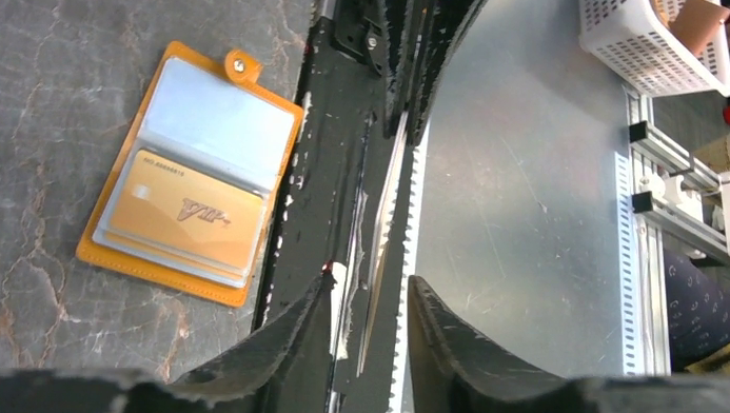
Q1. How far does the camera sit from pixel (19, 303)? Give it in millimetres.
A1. 245 millimetres.

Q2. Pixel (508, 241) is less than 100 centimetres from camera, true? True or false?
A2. True.

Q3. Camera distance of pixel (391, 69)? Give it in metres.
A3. 0.126 metres.

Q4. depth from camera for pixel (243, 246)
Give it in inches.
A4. 12.1 inches.

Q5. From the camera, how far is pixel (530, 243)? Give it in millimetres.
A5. 491 millimetres.

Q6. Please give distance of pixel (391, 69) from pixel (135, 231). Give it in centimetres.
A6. 21.2 centimetres.

